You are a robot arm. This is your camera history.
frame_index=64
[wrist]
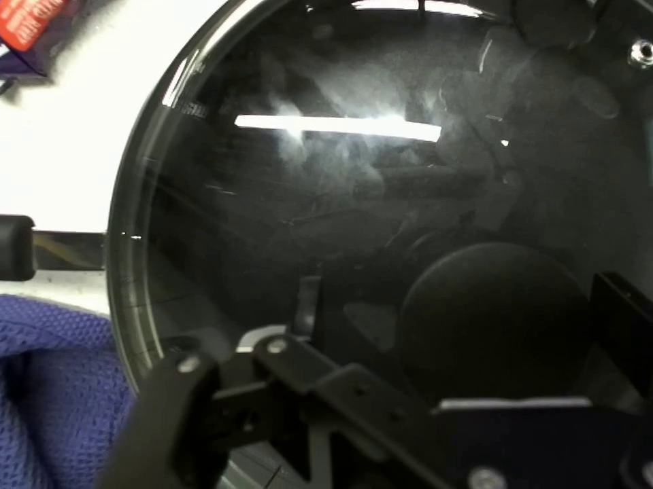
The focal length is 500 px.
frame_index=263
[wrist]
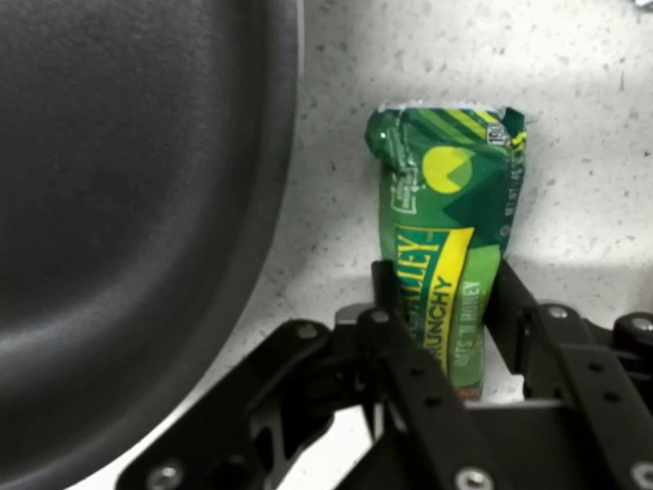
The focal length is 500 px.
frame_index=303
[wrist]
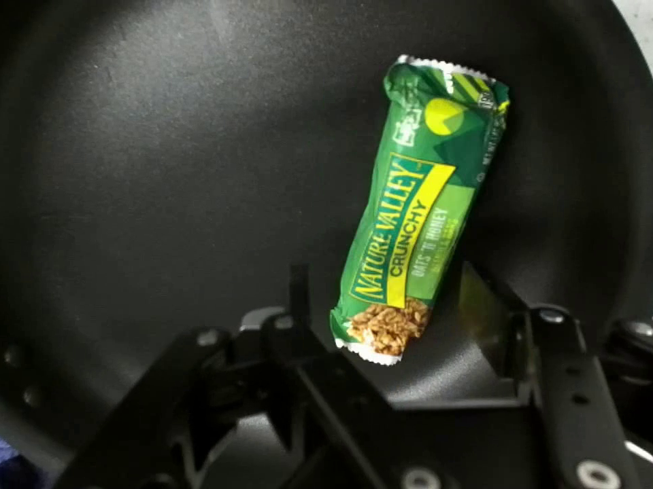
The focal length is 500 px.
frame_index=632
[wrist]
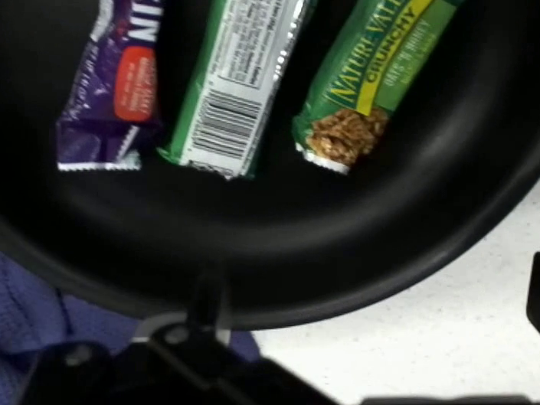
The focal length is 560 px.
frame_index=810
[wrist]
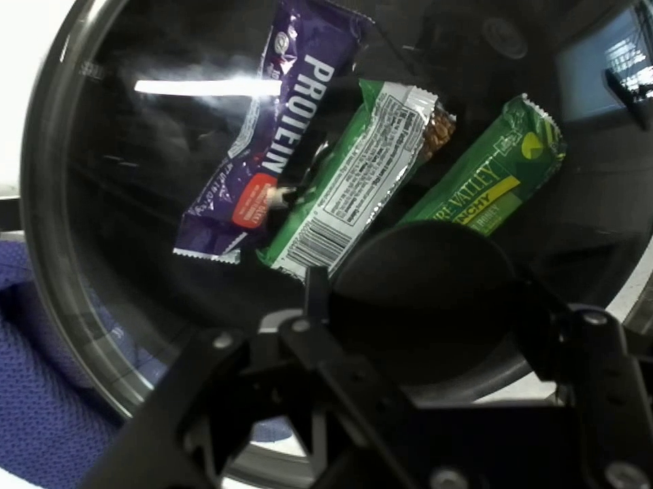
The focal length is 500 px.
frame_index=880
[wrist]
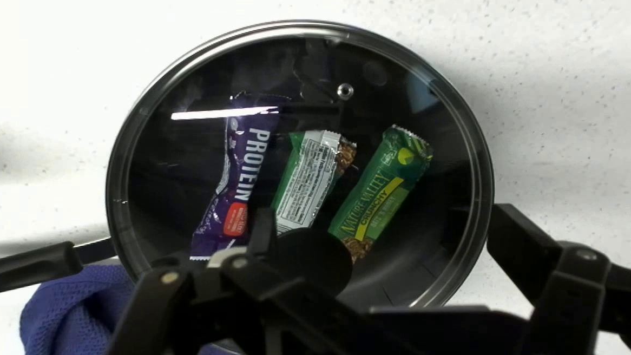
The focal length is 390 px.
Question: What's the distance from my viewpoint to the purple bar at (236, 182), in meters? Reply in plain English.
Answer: Somewhere near 0.306 m.

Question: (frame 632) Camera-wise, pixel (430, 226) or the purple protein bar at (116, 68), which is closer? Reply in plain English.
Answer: Closer: the purple protein bar at (116, 68)

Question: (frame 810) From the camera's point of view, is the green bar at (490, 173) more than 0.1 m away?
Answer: yes

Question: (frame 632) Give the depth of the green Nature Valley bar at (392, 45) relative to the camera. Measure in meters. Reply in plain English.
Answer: Somewhere near 0.248 m.

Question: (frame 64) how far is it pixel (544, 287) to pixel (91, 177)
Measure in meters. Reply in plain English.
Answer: Just about 0.226 m.

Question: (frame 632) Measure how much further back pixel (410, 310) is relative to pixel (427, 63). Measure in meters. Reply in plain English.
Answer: 0.099 m farther.

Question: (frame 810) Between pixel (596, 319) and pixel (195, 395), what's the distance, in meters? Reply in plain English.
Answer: About 0.091 m apart.

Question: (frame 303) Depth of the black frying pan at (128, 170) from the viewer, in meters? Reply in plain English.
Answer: 0.213 m, roughly.

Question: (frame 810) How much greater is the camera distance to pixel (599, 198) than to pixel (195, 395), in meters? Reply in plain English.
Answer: Just about 0.171 m.

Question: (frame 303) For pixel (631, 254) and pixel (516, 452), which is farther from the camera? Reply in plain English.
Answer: Pixel (631, 254), it's more distant.

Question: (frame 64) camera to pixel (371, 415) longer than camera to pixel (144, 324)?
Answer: no

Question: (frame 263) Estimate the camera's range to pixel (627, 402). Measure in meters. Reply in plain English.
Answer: Roughly 0.083 m from the viewpoint.

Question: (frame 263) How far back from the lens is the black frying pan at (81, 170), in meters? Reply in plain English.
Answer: The camera is 0.158 m from the black frying pan at (81, 170).

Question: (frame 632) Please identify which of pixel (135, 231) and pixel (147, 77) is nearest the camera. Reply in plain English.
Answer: Pixel (147, 77) sits closer.

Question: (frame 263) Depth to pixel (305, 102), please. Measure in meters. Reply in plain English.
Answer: The camera is 0.153 m from pixel (305, 102).

